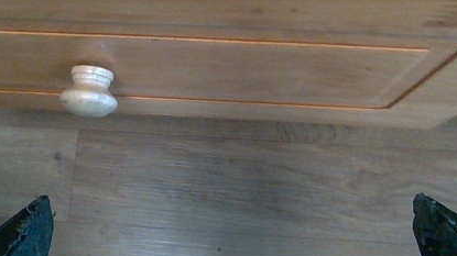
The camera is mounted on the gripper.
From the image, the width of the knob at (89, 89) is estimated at 0.020 metres.
